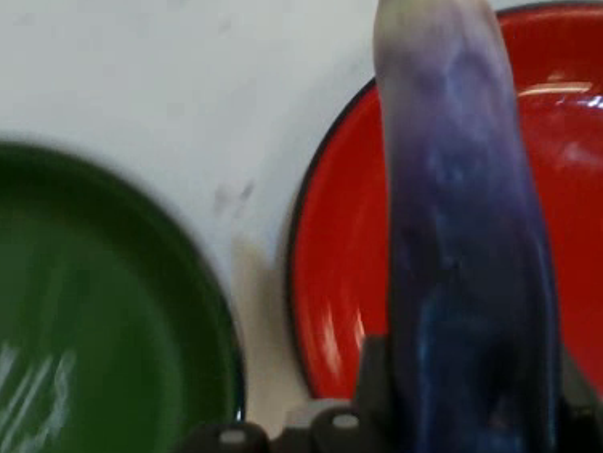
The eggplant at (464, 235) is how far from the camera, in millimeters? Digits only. 149
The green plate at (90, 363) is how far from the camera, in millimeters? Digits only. 405
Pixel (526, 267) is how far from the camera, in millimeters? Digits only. 149
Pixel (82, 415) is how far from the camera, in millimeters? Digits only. 400
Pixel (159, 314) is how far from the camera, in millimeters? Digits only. 403
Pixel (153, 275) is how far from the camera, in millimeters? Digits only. 403
